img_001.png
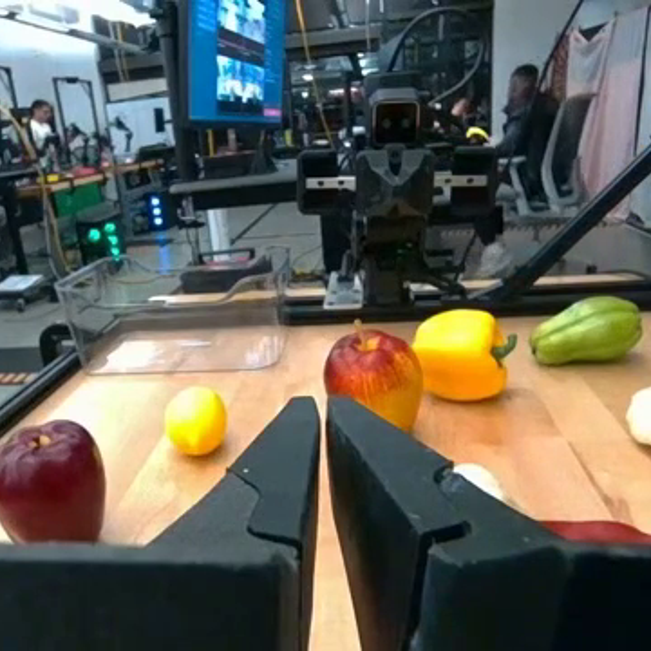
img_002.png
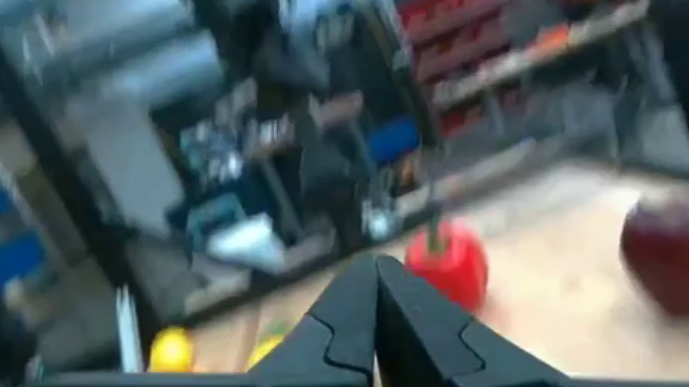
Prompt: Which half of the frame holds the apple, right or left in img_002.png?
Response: right

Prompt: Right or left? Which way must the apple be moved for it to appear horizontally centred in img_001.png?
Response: right

